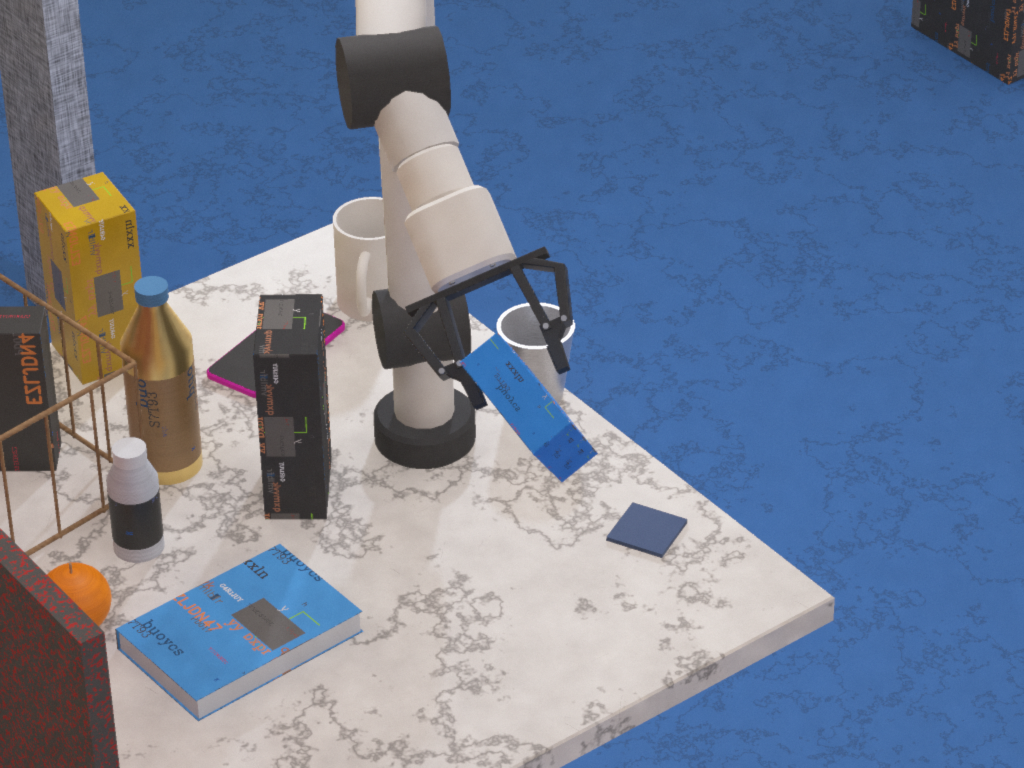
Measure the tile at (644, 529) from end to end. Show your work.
Actual size ≈ 5.6 cm
Edge pixels: (618, 521), (675, 539)
Size in the image = √((675 - 618)² + (539 - 521)²) = 60 px
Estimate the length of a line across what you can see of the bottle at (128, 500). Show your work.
Actual size ≈ 4.5 cm
Edge pixels: (108, 502), (159, 497)
Size in the image = √((159 - 108)² + (502 - 497)²) = 51 px
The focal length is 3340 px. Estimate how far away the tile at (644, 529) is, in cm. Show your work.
Distance from the camera = focal length · actual size / size in the image = 3340 · 5.6 / 60 = 311.7 cm
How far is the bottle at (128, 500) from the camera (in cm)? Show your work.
Distance from the camera = focal length · actual size / size in the image = 3340 · 4.5 / 51 = 294.7 cm
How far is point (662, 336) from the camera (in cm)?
455.4
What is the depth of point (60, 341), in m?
3.216
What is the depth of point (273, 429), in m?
2.966
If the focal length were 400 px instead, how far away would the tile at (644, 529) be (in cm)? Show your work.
Distance from the camera = focal length · actual size / size in the image = 400 · 5.6 / 60 = 37.3 cm
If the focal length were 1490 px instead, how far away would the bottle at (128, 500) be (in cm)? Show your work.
Distance from the camera = focal length · actual size / size in the image = 1490 · 4.5 / 51 = 131.5 cm
